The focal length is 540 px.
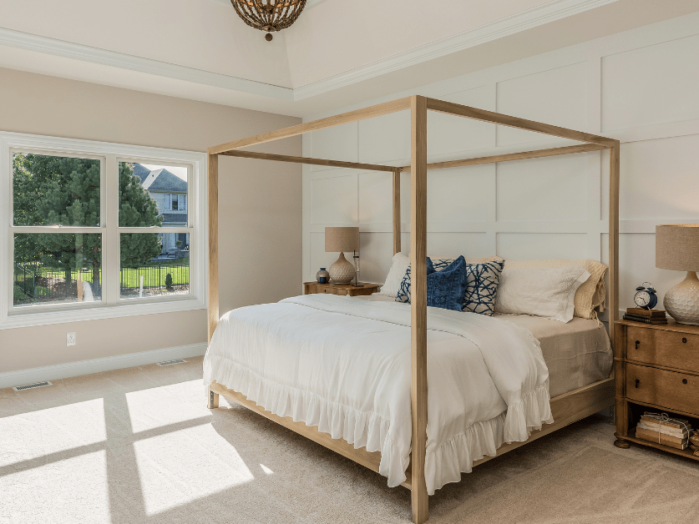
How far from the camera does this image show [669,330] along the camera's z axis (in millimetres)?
2913

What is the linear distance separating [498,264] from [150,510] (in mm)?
2558

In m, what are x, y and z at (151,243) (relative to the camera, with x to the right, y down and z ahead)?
(-1.84, -0.17, 4.82)

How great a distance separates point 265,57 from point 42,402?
10.7 ft

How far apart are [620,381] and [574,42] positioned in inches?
85.3

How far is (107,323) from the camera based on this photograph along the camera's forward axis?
176 inches

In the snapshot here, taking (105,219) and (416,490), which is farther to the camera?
(105,219)

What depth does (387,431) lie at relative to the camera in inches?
90.5

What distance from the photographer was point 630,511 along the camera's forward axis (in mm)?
2404

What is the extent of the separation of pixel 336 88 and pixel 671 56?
7.93 feet

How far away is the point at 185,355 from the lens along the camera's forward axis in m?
4.95

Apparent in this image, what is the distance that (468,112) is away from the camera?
234 centimetres

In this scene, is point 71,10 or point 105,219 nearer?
point 71,10

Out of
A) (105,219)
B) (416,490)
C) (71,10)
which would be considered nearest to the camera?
(416,490)

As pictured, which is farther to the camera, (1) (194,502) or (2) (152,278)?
(2) (152,278)

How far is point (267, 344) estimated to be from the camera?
3033 mm

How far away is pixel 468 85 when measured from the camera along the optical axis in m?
4.26

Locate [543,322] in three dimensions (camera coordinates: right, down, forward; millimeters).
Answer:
(1102, 348, 3184)

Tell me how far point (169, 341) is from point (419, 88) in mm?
3176

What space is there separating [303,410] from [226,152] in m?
1.75

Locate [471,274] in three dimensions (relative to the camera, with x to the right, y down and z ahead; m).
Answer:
(0.78, 0.08, 3.57)

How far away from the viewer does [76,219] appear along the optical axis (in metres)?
4.36

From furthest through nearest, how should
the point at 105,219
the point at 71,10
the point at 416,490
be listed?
the point at 105,219 > the point at 71,10 > the point at 416,490
